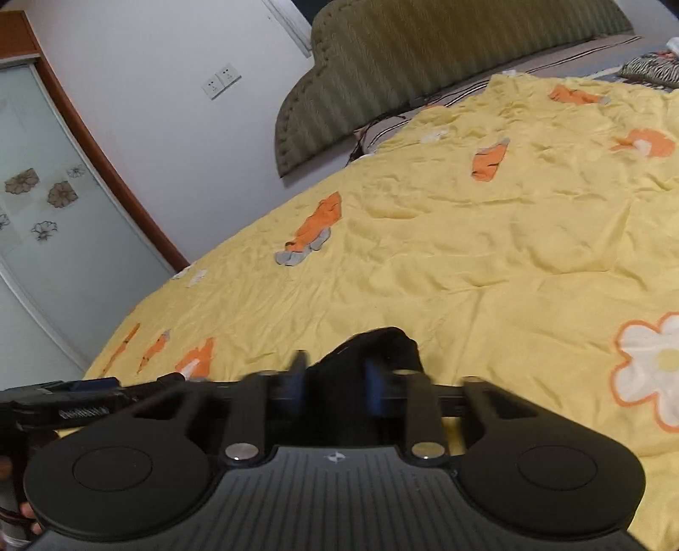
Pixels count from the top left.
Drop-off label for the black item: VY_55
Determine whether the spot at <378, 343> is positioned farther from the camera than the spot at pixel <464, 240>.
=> No
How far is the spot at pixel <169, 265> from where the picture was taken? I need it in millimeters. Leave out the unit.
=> 1549
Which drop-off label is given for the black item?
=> The drop-off label for the black item is VY_55.
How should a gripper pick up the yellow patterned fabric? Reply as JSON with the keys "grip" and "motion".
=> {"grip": "pinch a fold of the fabric gently", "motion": "lift slowly so it does not snag"}
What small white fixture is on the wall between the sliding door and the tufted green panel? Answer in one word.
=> Outlet
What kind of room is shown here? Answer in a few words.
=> A bedroom
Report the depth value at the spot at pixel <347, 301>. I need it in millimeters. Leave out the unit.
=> 271
